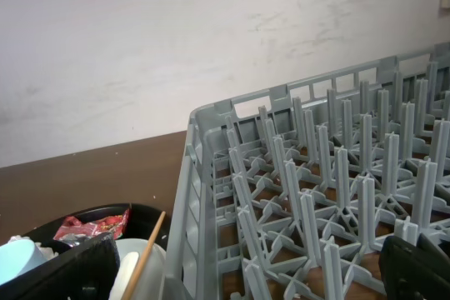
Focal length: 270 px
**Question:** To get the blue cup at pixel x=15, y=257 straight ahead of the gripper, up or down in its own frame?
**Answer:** Move down.

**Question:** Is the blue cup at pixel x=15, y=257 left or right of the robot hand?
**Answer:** Left, as far as I can tell.

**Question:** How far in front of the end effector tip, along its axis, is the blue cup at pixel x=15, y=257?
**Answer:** It's 11 centimeters.

